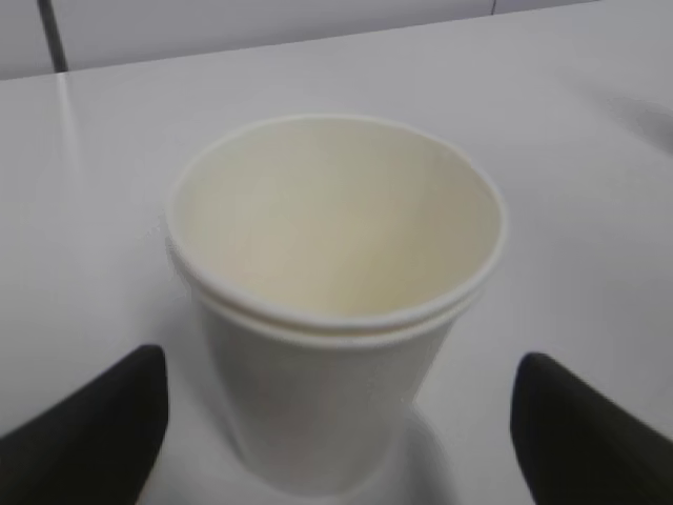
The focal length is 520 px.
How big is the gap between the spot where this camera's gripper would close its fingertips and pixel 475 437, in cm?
6.7

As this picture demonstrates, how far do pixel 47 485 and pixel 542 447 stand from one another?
88 millimetres

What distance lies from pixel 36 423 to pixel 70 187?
0.612 ft

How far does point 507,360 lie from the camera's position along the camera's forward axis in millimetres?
187

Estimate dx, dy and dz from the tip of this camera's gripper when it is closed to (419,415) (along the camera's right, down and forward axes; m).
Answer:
(0.024, 0.026, 0.047)

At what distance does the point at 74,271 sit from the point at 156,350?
4.43 inches

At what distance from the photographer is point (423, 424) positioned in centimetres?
16.5

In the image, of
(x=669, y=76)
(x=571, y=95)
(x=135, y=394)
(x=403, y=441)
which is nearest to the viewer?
(x=135, y=394)

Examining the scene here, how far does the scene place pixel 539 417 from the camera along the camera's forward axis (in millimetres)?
106

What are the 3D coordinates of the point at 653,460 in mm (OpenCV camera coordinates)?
(47, 33, 77)

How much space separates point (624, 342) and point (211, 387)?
153mm

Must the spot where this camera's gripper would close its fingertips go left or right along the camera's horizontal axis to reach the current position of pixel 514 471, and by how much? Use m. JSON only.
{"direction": "right", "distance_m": 0.051}

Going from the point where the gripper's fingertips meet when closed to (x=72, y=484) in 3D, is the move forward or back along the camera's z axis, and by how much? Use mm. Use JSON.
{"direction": "back", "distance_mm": 41}

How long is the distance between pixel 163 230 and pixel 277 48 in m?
0.22

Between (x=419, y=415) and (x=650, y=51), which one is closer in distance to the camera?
(x=419, y=415)

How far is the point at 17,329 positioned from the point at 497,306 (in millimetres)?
177

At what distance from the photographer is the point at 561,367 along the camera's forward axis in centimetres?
10.9

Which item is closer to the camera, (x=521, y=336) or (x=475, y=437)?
(x=475, y=437)

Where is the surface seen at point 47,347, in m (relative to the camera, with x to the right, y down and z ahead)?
(-0.098, 0.038, 0.177)

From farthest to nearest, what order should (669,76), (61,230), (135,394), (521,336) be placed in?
(669,76), (61,230), (521,336), (135,394)

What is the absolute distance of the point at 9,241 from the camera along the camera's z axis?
0.21 m

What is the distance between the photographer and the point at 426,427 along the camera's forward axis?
0.16 metres

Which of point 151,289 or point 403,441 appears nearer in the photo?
point 403,441

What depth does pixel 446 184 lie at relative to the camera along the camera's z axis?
137 millimetres

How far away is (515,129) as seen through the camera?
0.33 m

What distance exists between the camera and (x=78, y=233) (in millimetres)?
221

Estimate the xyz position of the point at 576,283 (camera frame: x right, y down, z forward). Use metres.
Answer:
(0.102, 0.020, 0.221)
